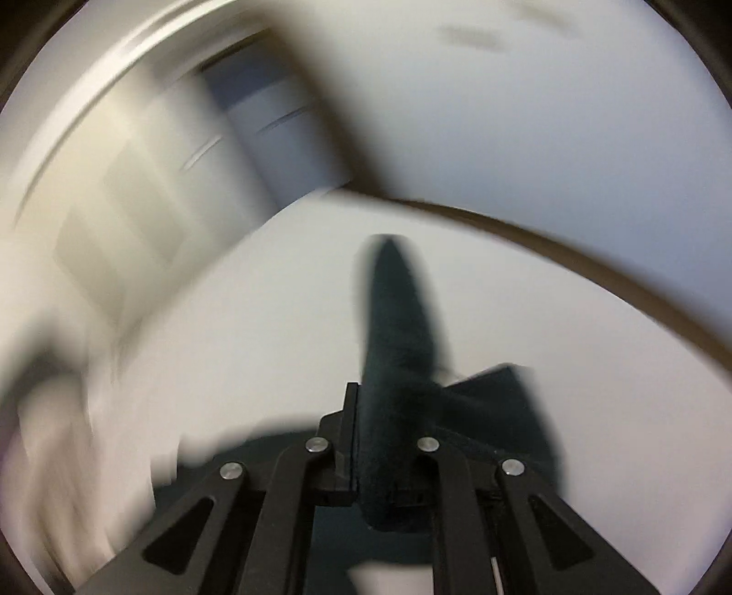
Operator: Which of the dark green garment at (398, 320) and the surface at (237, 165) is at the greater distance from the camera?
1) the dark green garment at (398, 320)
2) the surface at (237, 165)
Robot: 2)
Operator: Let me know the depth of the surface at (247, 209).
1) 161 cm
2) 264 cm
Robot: 2)
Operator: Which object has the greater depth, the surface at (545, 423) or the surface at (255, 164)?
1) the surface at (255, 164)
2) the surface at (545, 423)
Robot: 1)
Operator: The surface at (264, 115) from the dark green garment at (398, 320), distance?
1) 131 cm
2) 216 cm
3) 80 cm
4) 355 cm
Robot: 4)
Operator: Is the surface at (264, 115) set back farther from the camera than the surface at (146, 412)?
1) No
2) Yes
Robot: 2)
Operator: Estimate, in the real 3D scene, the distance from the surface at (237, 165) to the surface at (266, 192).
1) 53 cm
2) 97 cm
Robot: 1)
